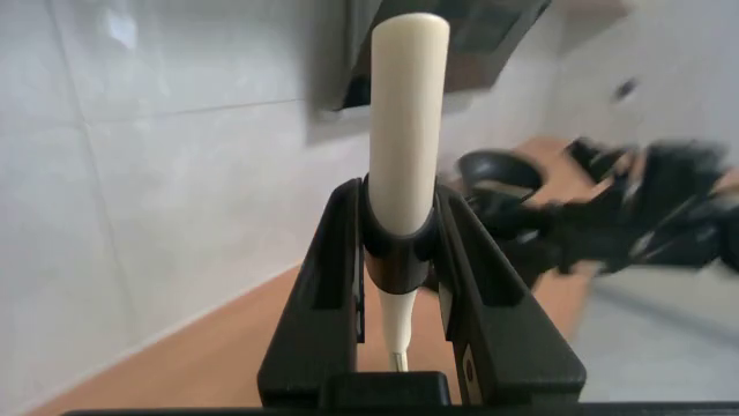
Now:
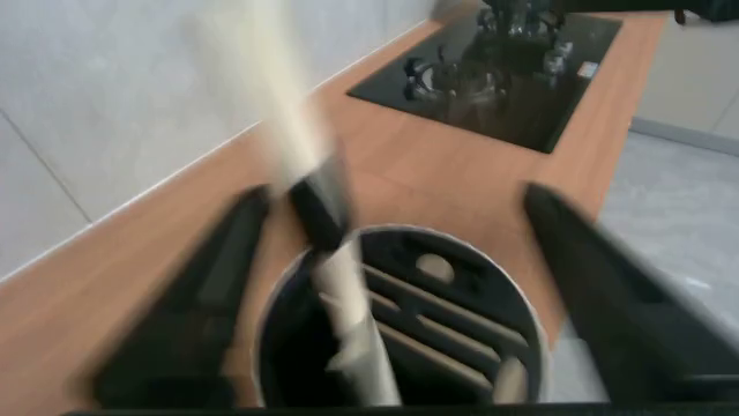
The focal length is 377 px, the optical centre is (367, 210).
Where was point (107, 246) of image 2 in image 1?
[149, 366]
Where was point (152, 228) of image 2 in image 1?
[187, 354]
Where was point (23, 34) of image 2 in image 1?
[145, 210]
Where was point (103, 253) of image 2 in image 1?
[145, 372]
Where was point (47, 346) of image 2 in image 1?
out of view
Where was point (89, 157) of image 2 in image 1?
[154, 292]
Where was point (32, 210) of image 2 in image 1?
[103, 331]
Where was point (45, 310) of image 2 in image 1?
out of view
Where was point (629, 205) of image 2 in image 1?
[607, 366]
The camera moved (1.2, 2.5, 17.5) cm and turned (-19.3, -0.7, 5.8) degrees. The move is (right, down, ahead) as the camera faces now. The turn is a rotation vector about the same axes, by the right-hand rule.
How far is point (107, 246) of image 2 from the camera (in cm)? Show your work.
Match in image 1: (149, 366)
Lens distortion: small
Corrected for the turn = (149, 366) rotated by (19.3, 0.7, -5.8) degrees = (182, 249)
Disparity in x = 182 - 107 = 75 px
Pixels from centre = 182 - 367 = -185 px
Depth = (focal length * move right - pixels from centre * move ahead) / disparity = (377 * 1.2 - (-185) * 17.5) / 75 = (452.4 - (-3237.5)) / 75 = 3689.9 / 75 = 49.2 cm
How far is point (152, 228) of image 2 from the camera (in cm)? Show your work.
Match in image 1: (187, 354)
Lens distortion: small
Corrected for the turn = (187, 354) rotated by (19.3, 0.7, -5.8) degrees = (213, 236)
Disparity in x = 213 - 152 = 61 px
Pixels from centre = 213 - 367 = -154 px
Depth = (focal length * move right - pixels from centre * move ahead) / disparity = (377 * 1.2 - (-154) * 17.5) / 61 = (452.4 - (-2695)) / 61 = 3147.4 / 61 = 51.6 cm
